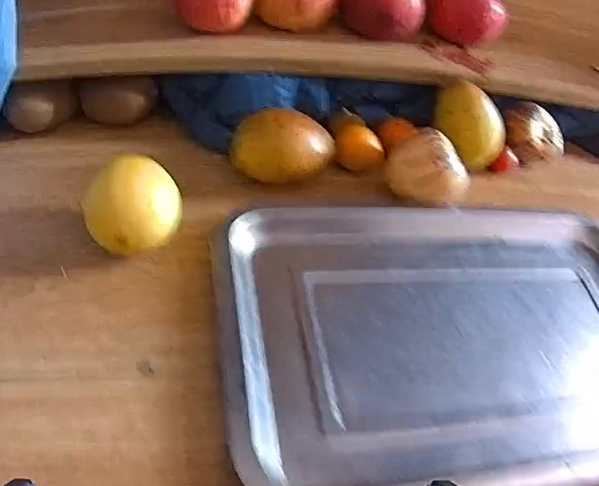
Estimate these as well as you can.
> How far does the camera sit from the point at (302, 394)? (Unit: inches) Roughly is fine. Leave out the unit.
11
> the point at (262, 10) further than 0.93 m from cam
nope
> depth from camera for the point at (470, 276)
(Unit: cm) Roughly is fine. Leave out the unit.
37
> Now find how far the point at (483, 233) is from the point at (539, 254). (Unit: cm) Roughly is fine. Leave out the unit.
4
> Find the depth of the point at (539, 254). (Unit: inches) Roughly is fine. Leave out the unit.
16
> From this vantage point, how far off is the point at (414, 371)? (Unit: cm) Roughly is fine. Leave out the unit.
31
